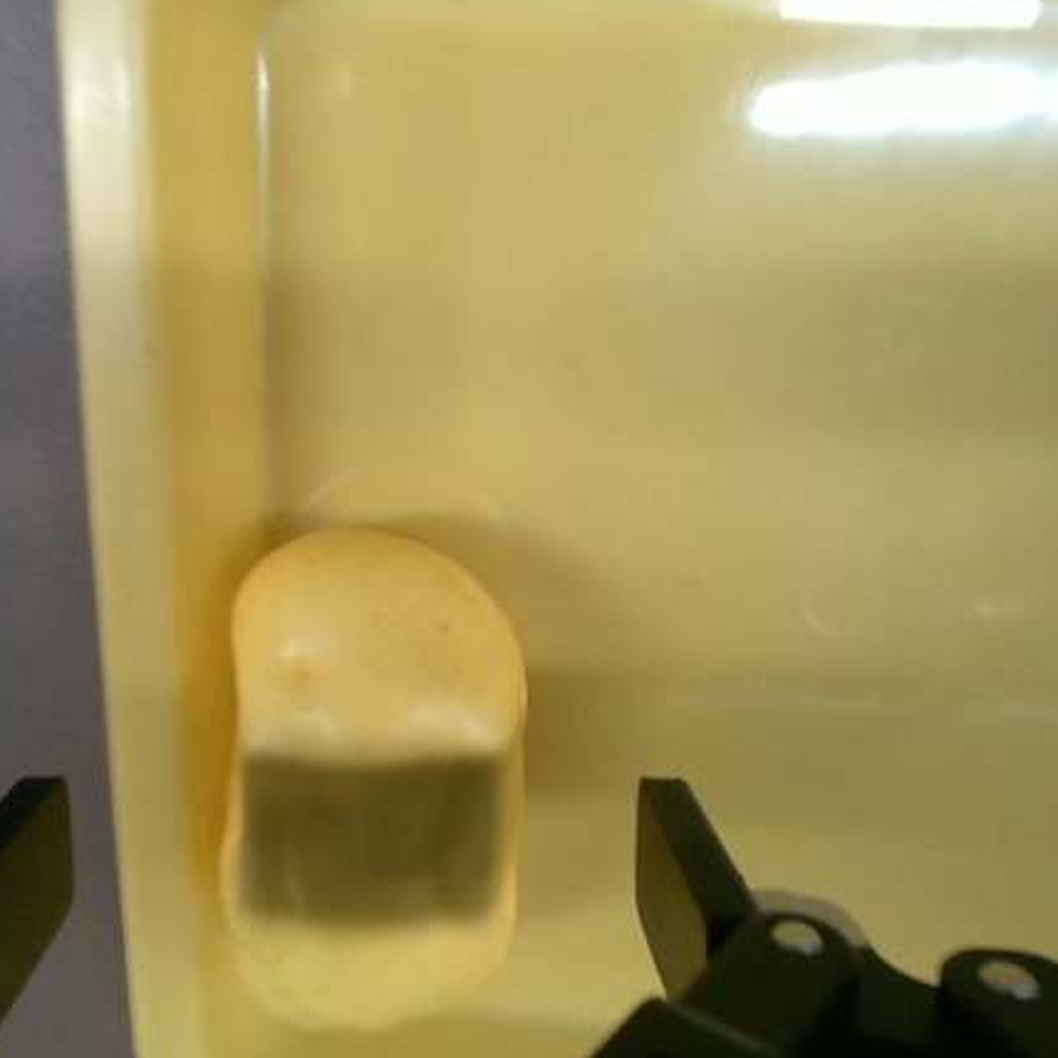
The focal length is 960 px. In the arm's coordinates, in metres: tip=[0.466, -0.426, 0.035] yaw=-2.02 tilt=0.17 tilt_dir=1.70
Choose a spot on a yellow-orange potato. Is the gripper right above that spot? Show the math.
Yellow-orange potato: at (370, 729)
Going straight down, the gripper lands at: (364, 820)
Offset right in the image ~ 0.002 m
Offset up in the image ~ 0.019 m
Image right, in the arm's axes = (cos(yaw), sin(yaw)) = (cos(-2.02), sin(-2.02)) = (-0.434, -0.901)
Image up, in the arm's axes = (-sin(yaw), cos(yaw)) = (0.901, -0.434)
Move = offset right * image right + offset up * image up = 0.002 * (-0.434, -0.901) + 0.019 * (0.901, -0.434) = (0.016, -0.010) m
New position = tip + move = (0.466, -0.426) + (0.016, -0.010) = (0.482, -0.436) m
Distance to move = sqrt(0.016**2 + (-0.010)**2) = 0.019 m
Lined up (within 0.02 m)? 0.019 < 0.02, so yes
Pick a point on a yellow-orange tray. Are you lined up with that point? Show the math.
Yellow-orange tray: at (756, 419)
Going straight down, the gripper lands at: (364, 820)
Offset right in the image ~ 0.071 m
Offset up in the image ~ 0.067 m
Image right, in the arm's axes = (cos(yaw), sin(yaw)) = (cos(-2.02), sin(-2.02)) = (-0.434, -0.901)
Image up, in the arm's axes = (-sin(yaw), cos(yaw)) = (0.901, -0.434)
Move = offset right * image right + offset up * image up = 0.071 * (-0.434, -0.901) + 0.067 * (0.901, -0.434) = (0.030, -0.093) m
New position = tip + move = (0.466, -0.426) + (0.030, -0.093) = (0.496, -0.519) m
Distance to move = sqrt(0.030**2 + (-0.093)**2) = 0.098 m
Lined up (within 0.02 m)? 0.098 >= 0.02, so no
